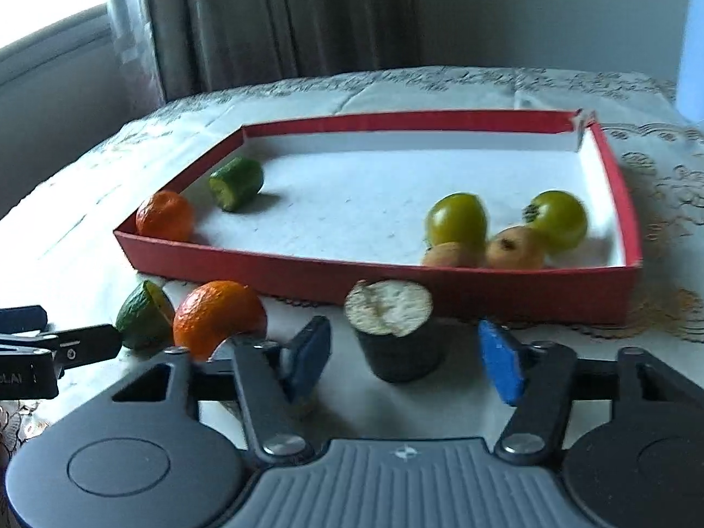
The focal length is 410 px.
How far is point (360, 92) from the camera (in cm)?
52.3
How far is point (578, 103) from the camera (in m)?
0.427
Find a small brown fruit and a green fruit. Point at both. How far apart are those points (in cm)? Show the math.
Small brown fruit: at (518, 246), depth ≈ 18.6 cm
Green fruit: at (555, 212), depth ≈ 19.7 cm
Gap in the image plane ≈ 2.8 cm
Depth gap = 19.7 - 18.6 = 1.1 cm
Distance = sqrt(gap in the image plane^2 + depth gap^2) = sqrt(2.8^2 + 1.1^2) = 3.0 cm
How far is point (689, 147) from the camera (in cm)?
31.2
